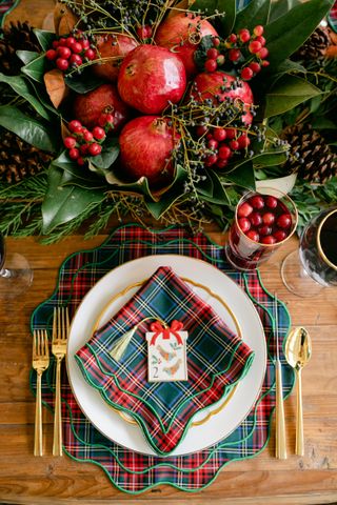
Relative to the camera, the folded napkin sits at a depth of 0.97 m.
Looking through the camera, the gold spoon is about 1.00 m away.
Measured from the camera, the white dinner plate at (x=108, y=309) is 0.99 m away.
